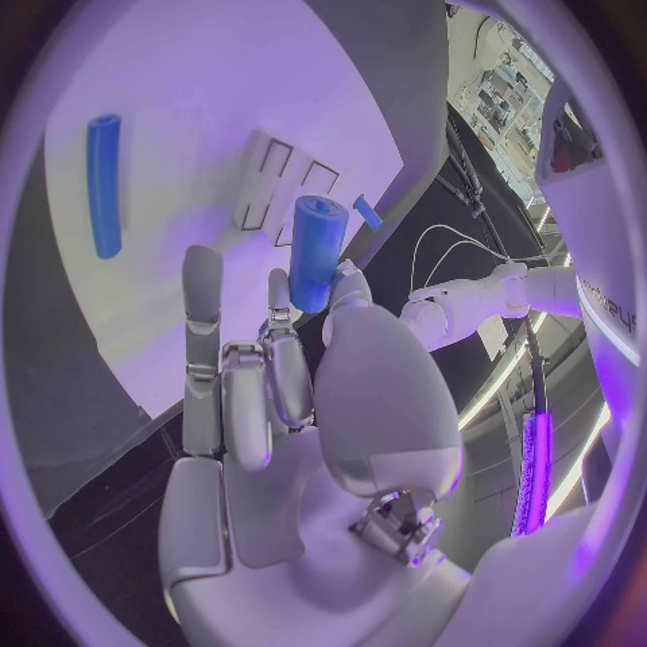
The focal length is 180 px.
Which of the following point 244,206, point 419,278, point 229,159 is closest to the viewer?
point 229,159

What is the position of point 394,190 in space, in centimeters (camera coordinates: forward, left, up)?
(31.6, -15.8, 21.8)

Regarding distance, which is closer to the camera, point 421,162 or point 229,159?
point 229,159

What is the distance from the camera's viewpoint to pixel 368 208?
211 millimetres

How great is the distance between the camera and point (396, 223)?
0.601m

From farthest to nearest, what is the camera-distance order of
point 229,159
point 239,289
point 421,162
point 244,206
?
point 421,162 > point 239,289 > point 244,206 > point 229,159

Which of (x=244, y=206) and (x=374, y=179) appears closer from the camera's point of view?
(x=244, y=206)

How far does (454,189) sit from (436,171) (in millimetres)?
128

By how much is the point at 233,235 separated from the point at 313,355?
1000mm

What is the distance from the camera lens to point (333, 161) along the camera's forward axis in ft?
0.464

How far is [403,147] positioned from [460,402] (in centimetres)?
121.5

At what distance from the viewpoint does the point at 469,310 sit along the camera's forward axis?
0.307m

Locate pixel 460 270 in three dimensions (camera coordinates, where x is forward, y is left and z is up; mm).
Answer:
(691, -680, 200)

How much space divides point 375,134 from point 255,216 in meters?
0.148

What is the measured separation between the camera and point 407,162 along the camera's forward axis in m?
0.254

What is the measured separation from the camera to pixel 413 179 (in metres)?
0.350

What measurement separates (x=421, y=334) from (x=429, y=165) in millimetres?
365

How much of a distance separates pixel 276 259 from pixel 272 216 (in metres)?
0.076

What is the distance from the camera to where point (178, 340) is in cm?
15.4

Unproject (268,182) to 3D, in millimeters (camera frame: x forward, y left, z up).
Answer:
(101, 31, 72)

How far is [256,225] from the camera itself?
121mm

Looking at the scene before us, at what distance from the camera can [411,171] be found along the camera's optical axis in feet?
1.002

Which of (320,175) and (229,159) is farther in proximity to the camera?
(320,175)
